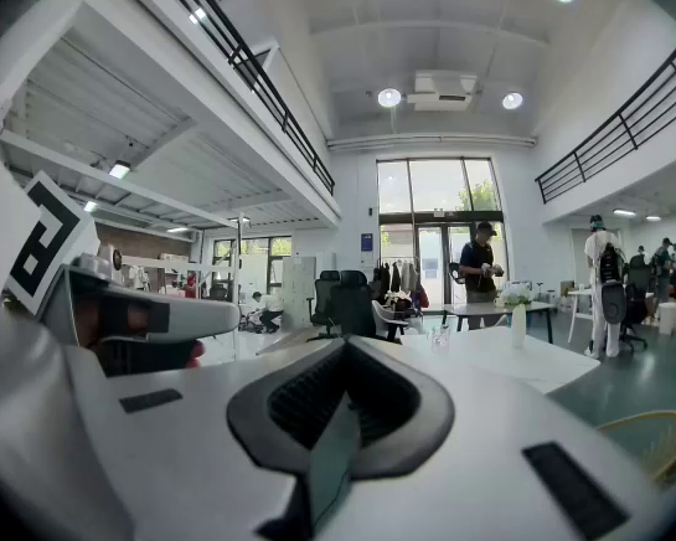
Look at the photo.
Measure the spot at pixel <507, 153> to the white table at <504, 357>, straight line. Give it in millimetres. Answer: 6204 millimetres
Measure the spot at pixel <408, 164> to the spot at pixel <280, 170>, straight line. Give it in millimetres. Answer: 4062 millimetres
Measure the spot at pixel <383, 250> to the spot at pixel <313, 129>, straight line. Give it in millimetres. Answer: 3430 millimetres
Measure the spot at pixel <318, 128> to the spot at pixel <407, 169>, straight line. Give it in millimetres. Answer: 2659 millimetres
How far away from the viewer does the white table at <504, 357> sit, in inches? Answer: 22.9 inches
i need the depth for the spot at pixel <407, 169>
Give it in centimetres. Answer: 458.0 centimetres
